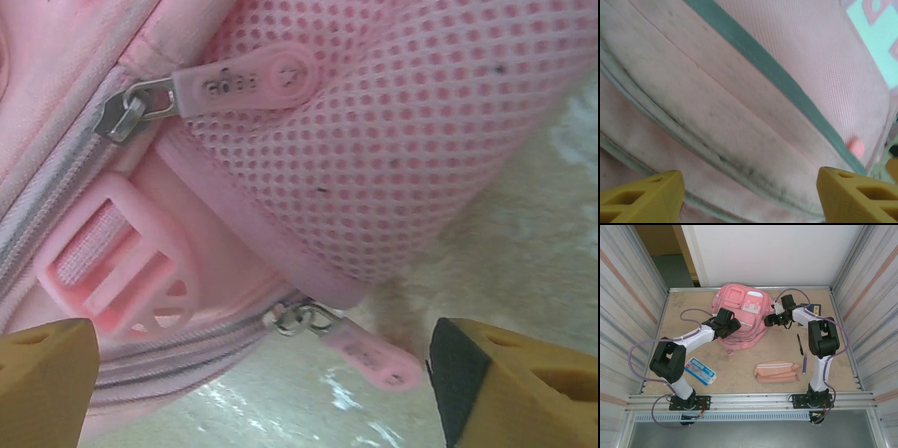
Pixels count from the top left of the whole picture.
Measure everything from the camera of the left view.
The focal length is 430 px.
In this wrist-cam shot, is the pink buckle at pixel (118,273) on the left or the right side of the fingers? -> left
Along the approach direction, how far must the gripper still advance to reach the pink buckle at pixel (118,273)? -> roughly 1.0 centimeters
